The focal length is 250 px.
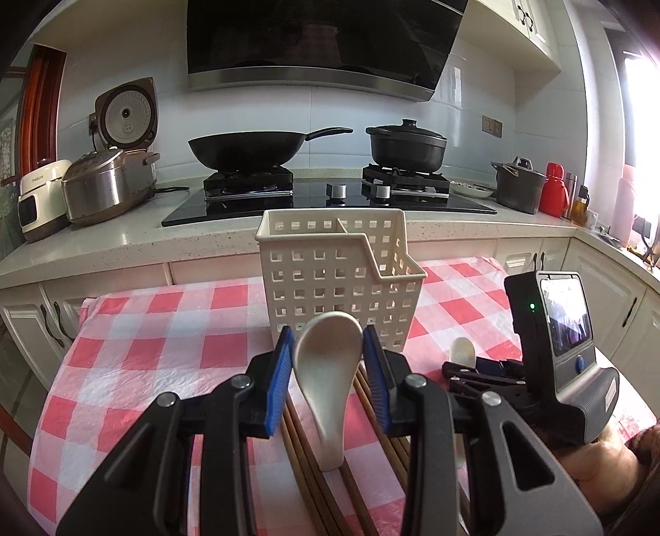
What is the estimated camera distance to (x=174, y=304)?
345 millimetres

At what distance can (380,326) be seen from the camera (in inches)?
9.77

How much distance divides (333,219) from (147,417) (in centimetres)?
24.6

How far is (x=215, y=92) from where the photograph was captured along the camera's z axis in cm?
68.9

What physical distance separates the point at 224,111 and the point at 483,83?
50.32 inches

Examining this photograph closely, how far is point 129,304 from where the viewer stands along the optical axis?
332 millimetres

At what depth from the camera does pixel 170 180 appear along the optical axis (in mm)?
795

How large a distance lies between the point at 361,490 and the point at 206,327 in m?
0.268

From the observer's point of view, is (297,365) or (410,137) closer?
(297,365)

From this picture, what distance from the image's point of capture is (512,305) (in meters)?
0.139

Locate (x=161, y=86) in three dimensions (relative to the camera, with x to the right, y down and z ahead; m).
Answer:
(-0.625, -0.690, 0.603)

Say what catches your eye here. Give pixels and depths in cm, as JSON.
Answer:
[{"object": "white soup spoon", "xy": [328, 371], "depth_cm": 11.8}, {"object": "white slotted utensil basket", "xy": [338, 280], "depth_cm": 21.4}, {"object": "black pot", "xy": [406, 144], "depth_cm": 60.1}, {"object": "black wok", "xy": [248, 148], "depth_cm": 49.5}, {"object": "grey pot", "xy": [518, 185], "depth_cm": 67.6}]

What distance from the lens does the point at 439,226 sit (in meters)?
0.458

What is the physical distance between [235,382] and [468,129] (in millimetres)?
1409

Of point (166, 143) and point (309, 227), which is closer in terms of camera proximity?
point (309, 227)

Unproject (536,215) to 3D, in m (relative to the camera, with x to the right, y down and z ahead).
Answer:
(0.779, -0.209, 0.703)

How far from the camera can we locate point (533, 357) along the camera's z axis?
115mm

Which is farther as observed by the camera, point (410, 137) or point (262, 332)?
point (410, 137)
